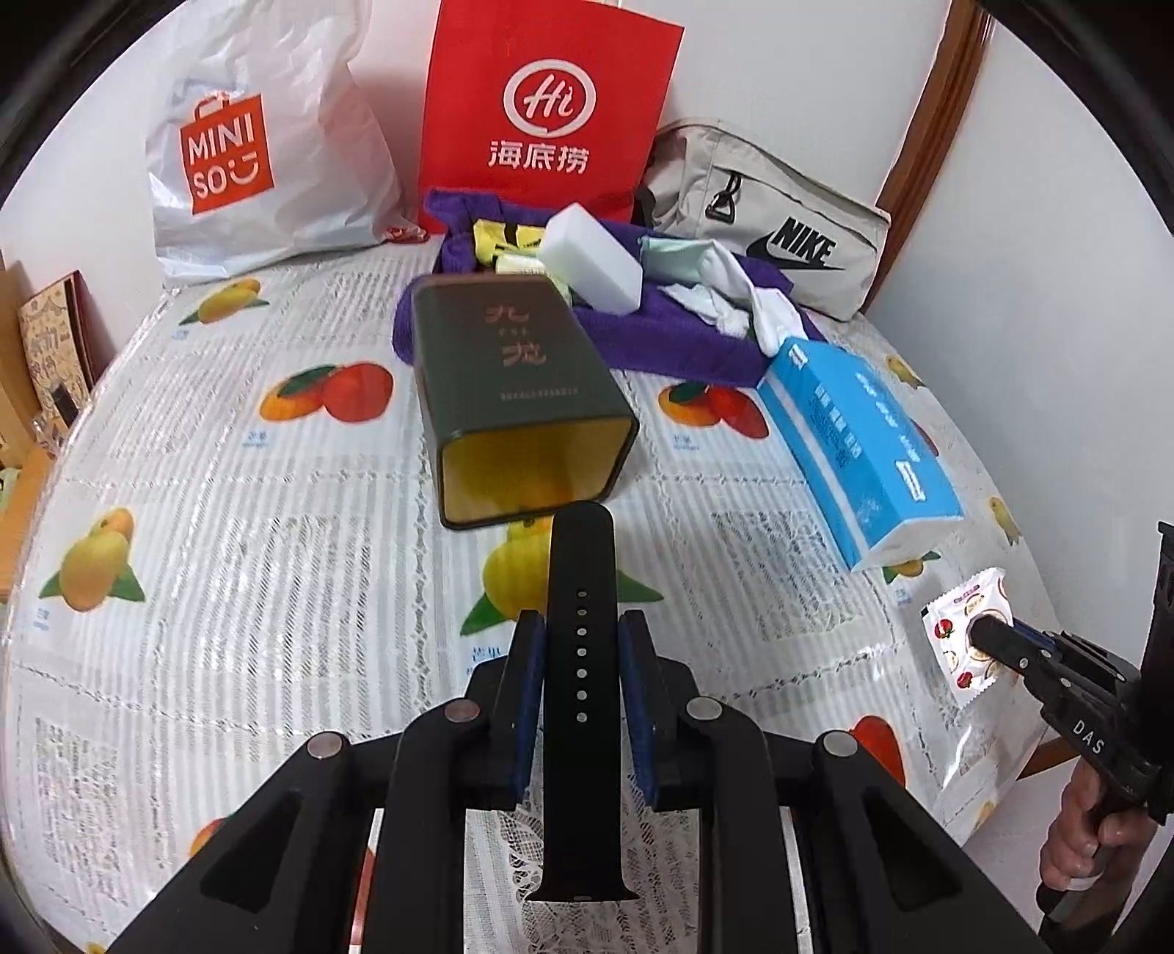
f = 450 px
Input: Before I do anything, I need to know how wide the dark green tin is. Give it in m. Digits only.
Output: 0.078
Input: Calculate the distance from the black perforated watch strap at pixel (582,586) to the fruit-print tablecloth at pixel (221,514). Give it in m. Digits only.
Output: 0.180
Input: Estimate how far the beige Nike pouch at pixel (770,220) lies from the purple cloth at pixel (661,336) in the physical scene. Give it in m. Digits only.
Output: 0.284
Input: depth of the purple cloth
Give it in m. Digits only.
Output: 0.274
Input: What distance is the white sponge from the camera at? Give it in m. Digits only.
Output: 0.271
